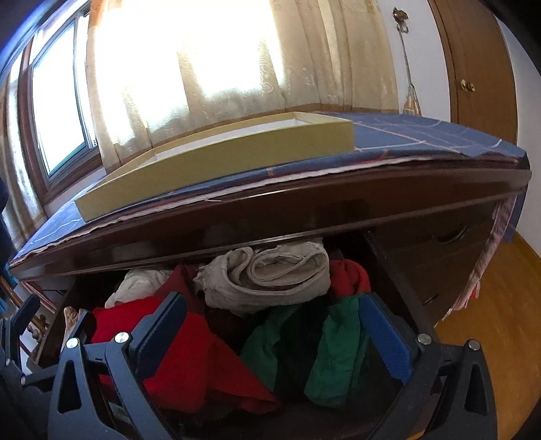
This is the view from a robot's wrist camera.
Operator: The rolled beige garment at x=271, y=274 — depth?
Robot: The rolled beige garment at x=271, y=274 sits about 16.1 cm away.
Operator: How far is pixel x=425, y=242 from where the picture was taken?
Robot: Depth: 22.8 cm.
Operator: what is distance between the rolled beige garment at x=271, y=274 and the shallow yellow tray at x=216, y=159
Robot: Around 10.2 cm.
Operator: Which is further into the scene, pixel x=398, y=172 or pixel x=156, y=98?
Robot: It would be pixel x=156, y=98.
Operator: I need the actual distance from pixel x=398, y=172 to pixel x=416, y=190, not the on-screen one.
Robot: approx 2.9 cm
